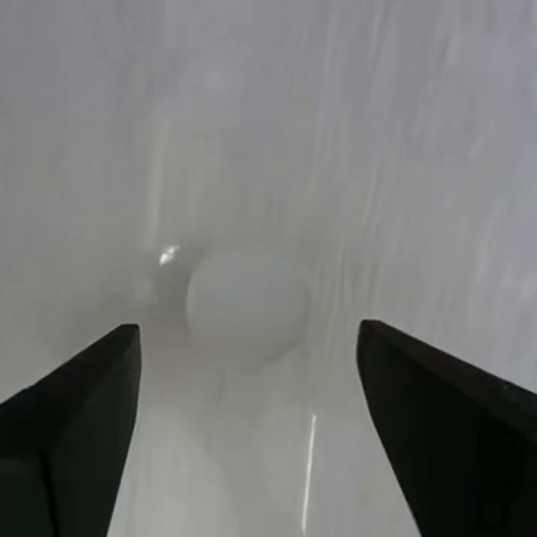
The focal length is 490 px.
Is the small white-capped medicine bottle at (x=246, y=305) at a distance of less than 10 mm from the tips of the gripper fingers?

No.

